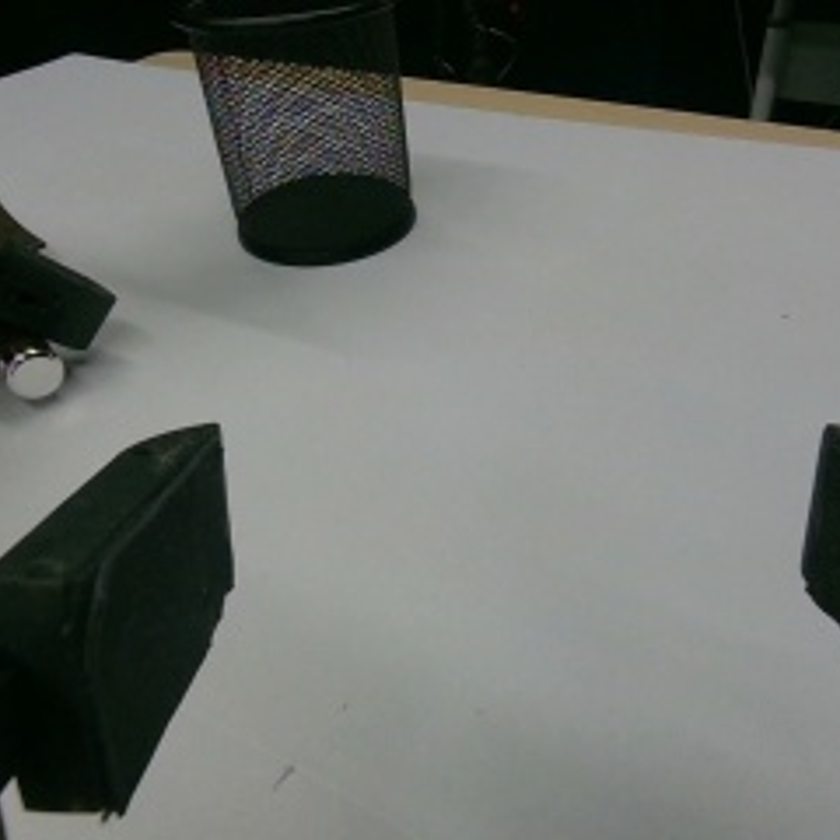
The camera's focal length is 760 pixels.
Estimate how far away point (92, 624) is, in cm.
6.2
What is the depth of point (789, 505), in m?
0.21
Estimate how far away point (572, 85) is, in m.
1.98
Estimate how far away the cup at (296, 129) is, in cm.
30.6
